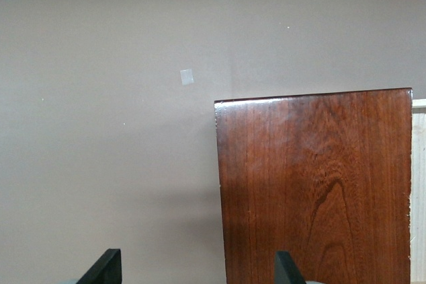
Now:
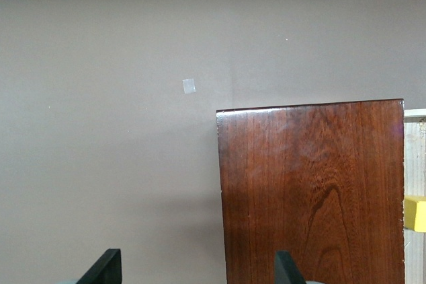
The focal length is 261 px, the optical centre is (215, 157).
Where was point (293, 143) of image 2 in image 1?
[296, 134]
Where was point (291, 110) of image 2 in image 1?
[293, 100]
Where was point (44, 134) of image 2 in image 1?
[37, 127]
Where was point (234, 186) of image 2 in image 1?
[234, 180]
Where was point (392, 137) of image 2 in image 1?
[399, 128]
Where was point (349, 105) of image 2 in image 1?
[354, 94]
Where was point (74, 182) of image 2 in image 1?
[70, 176]
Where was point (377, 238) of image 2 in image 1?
[383, 234]
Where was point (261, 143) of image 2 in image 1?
[262, 135]
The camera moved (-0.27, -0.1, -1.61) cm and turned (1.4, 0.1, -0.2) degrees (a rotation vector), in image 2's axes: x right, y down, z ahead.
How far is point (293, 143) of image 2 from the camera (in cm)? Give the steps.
In image 1: (296, 134)
Lens distortion: small
Without the rotation = (296, 134) rotated by (-1.4, -0.1, 0.2) degrees = (295, 141)
Disparity in x = 295 - 293 = 2 px, too small to triangulate
Depth by eye ~ 35.4 cm
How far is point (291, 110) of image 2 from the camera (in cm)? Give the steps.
In image 1: (293, 100)
Lens distortion: small
Without the rotation = (293, 100) rotated by (-1.4, -0.1, 0.2) degrees = (292, 107)
Disparity in y = 107 - 110 = -3 px, too small to triangulate
Depth by eye ~ 35.1 cm
